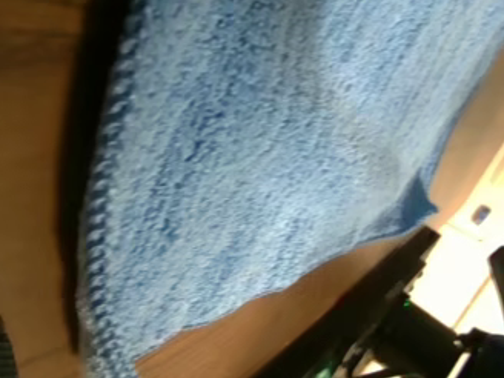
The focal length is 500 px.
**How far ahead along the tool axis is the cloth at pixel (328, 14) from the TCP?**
about 5.9 cm

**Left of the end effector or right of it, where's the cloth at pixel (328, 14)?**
right

